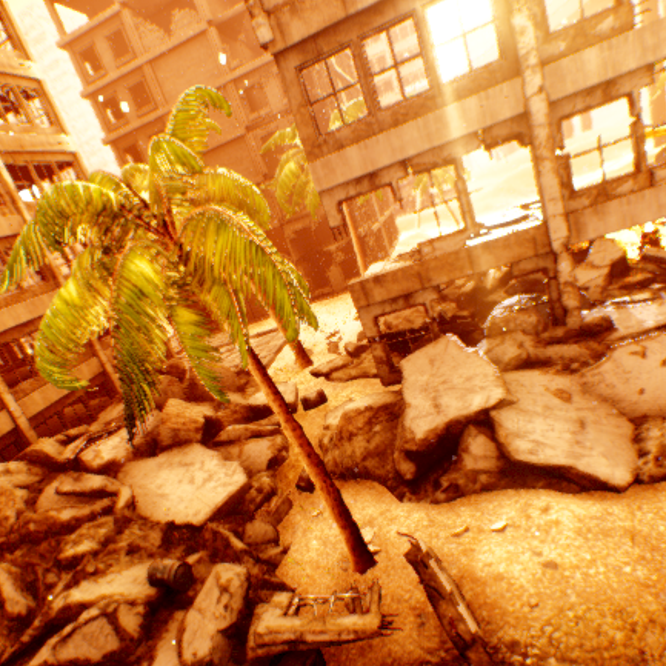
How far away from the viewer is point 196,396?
18.3 m

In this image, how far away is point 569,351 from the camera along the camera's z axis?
38.8ft

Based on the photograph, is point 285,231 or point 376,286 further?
point 285,231

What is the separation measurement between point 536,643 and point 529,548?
5.42 ft

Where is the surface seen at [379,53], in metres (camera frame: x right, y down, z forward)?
(5.84, -35.90, 69.90)

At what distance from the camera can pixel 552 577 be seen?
712 cm

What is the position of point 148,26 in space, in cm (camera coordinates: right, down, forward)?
(-1200, -1939, 3415)

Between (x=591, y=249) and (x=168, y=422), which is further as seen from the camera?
(x=591, y=249)

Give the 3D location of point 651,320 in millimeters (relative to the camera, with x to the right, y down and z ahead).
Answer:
(7458, -193, 11958)

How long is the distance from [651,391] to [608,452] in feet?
5.84

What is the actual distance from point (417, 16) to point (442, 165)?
9.53ft

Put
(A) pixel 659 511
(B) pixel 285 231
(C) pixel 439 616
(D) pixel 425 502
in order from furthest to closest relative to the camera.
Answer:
(B) pixel 285 231, (D) pixel 425 502, (A) pixel 659 511, (C) pixel 439 616

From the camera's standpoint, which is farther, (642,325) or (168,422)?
(168,422)

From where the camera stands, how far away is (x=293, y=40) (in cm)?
1160

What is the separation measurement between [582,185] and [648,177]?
2334 inches

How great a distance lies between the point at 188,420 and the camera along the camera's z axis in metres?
14.8

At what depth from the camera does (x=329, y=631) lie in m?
6.74

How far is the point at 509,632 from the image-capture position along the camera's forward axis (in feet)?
21.3

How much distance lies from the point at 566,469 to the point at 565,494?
47 centimetres

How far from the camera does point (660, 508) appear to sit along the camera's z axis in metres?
7.85

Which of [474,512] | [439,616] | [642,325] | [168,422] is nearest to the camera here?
[439,616]

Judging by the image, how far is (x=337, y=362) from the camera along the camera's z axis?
61.2ft

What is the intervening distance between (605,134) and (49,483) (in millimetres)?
87016
